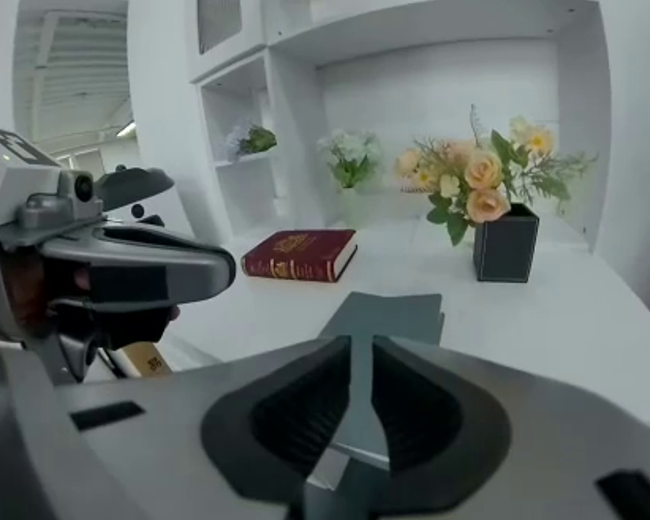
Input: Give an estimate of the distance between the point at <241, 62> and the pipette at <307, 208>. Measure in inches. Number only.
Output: not in the image
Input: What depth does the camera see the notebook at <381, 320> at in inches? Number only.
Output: 13
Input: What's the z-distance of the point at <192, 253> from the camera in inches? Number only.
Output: 5
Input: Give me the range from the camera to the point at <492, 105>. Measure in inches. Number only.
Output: 17
